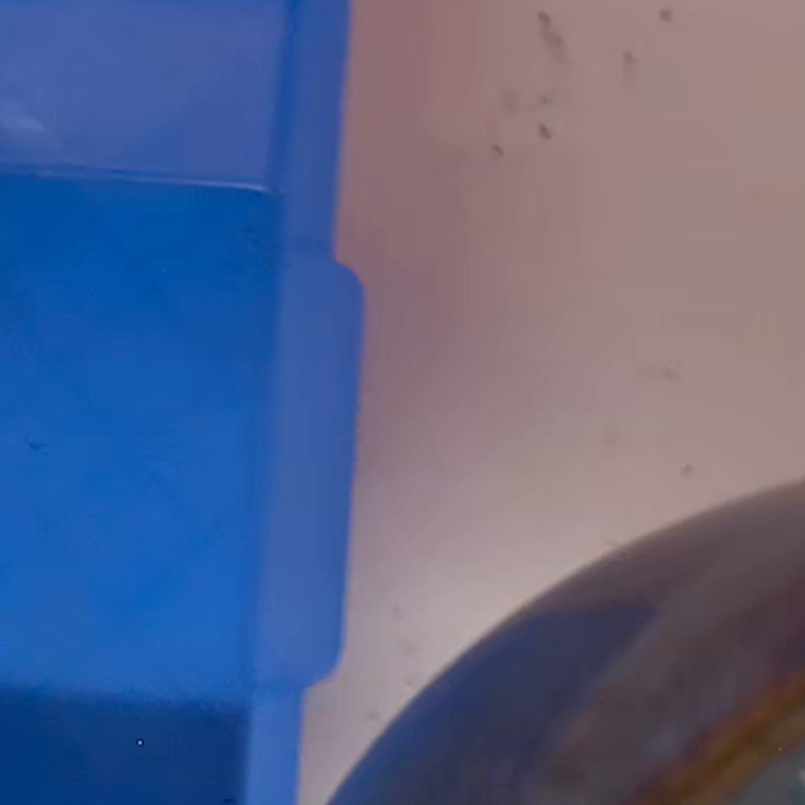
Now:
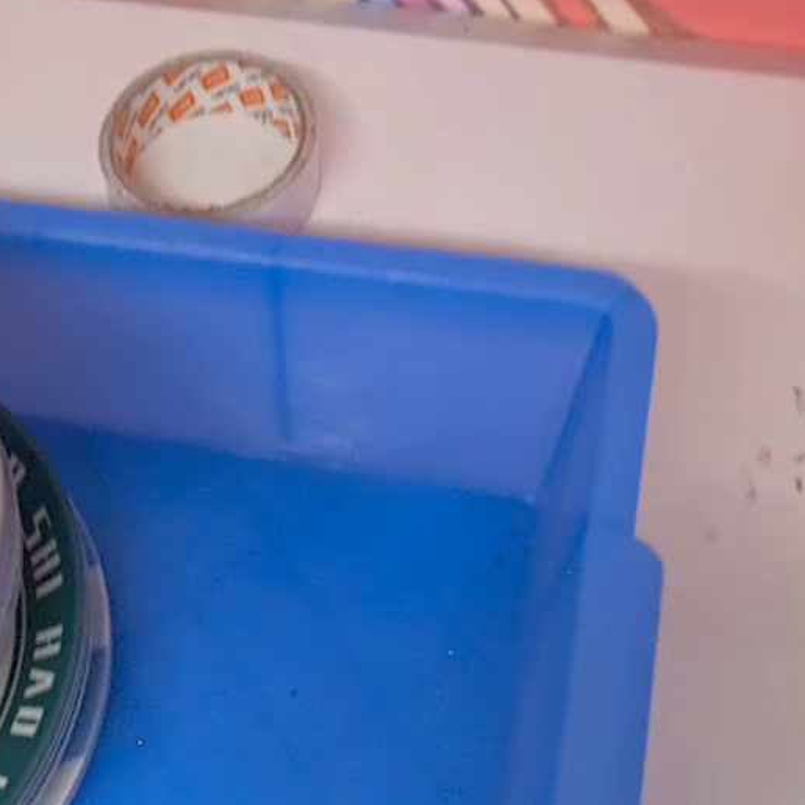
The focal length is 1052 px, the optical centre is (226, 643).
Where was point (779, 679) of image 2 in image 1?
[524, 357]
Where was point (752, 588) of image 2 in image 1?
[497, 261]
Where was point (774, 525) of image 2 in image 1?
[519, 186]
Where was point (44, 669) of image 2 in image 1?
out of view
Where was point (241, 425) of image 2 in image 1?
out of view
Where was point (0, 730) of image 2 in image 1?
out of view
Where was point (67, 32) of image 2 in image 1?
out of view
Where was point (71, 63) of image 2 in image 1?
out of view
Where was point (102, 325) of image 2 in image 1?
out of view
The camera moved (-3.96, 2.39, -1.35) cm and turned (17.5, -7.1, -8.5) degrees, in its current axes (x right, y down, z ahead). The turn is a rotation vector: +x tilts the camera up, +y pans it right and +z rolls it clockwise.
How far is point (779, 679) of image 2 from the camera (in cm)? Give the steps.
Match in image 1: (524, 357)
Lens distortion: small, but non-square pixels can throw off triangulation
Estimated depth: about 34.2 cm
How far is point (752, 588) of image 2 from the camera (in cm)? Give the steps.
Match in image 1: (497, 261)
Lens distortion: small, but non-square pixels can throw off triangulation
Estimated depth: about 35.5 cm
